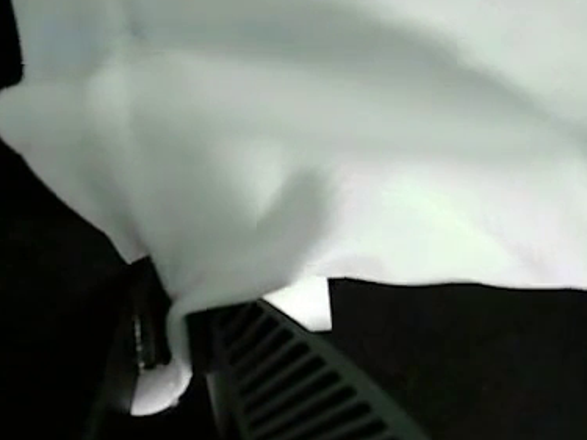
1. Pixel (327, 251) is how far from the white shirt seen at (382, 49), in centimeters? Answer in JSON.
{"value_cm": 4.3}
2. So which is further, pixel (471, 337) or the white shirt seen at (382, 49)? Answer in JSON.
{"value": "pixel (471, 337)"}
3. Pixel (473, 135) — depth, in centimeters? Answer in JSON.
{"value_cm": 15.7}
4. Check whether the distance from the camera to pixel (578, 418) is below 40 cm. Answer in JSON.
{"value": true}
